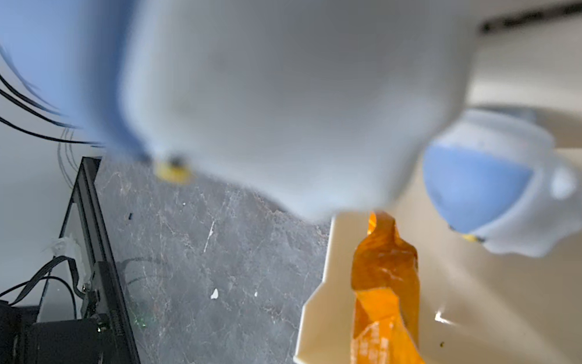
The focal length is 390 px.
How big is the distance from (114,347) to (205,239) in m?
0.18

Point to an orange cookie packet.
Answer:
(389,332)

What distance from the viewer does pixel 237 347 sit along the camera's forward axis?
0.922 ft

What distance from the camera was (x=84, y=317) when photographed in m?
0.51

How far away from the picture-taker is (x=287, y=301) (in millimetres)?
244

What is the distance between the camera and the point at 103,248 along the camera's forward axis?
551 millimetres

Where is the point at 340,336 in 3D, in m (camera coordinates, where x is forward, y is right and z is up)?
(0.153, 0.020, -0.057)

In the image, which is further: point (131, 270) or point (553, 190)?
point (131, 270)

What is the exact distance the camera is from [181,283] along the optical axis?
0.36 metres

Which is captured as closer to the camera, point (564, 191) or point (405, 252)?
point (564, 191)

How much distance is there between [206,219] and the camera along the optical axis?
345 mm

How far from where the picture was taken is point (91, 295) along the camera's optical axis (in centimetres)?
50.6

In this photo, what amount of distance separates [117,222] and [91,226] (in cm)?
9.7

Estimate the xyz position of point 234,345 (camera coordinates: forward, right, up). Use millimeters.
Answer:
(285, -36, -106)

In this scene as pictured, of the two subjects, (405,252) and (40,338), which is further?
(40,338)

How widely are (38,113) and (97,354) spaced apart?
0.35 meters

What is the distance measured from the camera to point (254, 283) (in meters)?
0.28

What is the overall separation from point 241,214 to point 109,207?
315 mm
